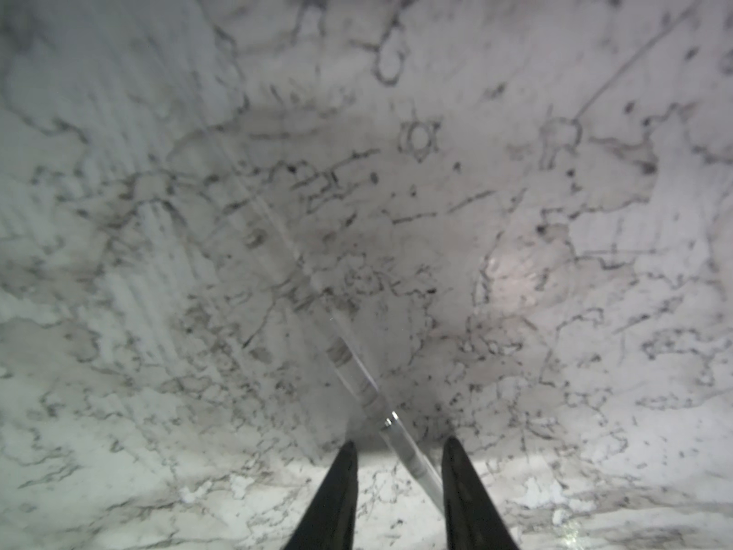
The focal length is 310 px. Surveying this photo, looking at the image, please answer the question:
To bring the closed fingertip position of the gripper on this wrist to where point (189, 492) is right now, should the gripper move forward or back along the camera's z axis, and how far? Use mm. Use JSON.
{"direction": "forward", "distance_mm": 18}

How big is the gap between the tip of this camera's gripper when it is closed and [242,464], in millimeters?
50

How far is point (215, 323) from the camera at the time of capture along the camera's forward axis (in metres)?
0.081

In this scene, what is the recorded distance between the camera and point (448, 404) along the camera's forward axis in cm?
8.4

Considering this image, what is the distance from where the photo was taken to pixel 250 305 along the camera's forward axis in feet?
0.254

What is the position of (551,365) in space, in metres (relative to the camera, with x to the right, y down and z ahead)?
(0.049, 0.022, 0.076)

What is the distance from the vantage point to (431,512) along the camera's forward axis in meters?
0.105

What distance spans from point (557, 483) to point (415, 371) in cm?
6.5

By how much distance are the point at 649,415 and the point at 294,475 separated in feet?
0.361

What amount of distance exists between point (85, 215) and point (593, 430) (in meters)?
0.138

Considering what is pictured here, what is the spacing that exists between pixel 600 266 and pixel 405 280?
4.4cm

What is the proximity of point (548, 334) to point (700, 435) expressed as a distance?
63mm

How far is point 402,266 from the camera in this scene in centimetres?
6.9

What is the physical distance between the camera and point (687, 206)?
0.057 meters

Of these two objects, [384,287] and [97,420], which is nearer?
[384,287]

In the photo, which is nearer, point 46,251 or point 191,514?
point 46,251

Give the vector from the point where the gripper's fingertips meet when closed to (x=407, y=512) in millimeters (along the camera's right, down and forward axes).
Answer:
(6, 26, 14)

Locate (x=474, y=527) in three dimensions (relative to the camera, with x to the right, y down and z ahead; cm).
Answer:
(2.2, 4.8, 5.9)

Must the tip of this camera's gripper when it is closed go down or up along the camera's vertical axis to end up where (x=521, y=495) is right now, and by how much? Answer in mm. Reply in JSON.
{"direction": "down", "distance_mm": 17}

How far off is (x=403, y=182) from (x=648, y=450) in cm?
10.7

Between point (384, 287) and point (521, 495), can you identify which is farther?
point (521, 495)

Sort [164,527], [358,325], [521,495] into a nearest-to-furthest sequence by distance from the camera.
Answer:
[358,325], [521,495], [164,527]

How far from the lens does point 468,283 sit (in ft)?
0.227

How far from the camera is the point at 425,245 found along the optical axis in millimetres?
67

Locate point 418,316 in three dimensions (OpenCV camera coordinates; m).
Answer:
(0.013, 0.010, 0.074)

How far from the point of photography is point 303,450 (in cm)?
9.7

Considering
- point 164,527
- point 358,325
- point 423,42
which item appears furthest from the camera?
point 164,527
